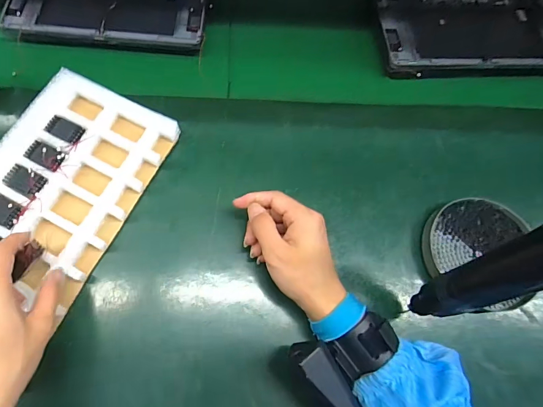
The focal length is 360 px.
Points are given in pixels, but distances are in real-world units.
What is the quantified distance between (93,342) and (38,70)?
12.59 inches

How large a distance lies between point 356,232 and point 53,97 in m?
0.366

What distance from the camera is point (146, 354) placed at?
327mm

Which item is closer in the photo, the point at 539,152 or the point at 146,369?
the point at 146,369

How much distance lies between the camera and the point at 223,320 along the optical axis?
35.1 cm

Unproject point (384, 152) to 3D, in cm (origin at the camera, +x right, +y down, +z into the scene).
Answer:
(13.2, -6.2, 44.2)

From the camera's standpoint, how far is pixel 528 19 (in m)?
0.528

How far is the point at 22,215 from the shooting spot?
325 millimetres

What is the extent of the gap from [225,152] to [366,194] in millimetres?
168

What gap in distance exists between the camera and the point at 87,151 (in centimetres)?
36.1

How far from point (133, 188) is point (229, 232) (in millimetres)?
112

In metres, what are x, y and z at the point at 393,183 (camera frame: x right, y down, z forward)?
(0.137, -0.023, 0.431)

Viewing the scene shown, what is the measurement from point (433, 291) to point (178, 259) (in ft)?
0.770

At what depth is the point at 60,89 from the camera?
1.214ft

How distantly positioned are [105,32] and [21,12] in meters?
0.112

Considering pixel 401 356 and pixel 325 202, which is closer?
pixel 401 356

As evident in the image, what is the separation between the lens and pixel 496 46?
1.645ft

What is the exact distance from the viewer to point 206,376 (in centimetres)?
33.3

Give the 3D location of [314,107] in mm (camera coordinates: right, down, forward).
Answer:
(52, -121, 454)

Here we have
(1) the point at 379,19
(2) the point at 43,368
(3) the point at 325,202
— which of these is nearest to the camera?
(2) the point at 43,368

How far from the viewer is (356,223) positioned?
405 mm

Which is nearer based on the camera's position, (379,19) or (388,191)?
(388,191)

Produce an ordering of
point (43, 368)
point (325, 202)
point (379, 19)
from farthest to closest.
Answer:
point (379, 19) → point (325, 202) → point (43, 368)
